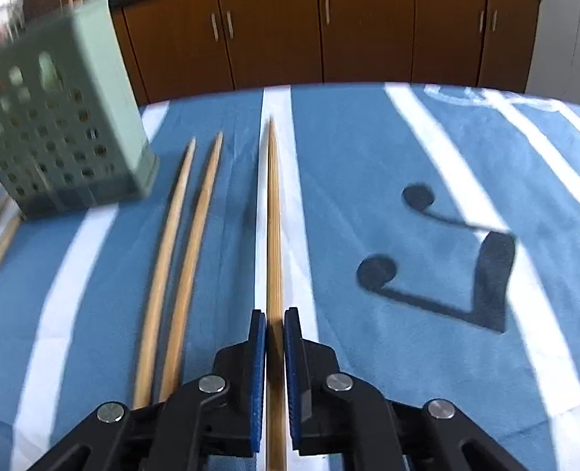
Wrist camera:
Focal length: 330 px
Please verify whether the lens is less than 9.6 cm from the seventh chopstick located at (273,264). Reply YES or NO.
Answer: NO
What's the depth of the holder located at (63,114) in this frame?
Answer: About 16.1 cm
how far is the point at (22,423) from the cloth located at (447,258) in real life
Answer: About 25.1 cm
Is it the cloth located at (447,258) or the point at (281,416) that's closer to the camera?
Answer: The point at (281,416)
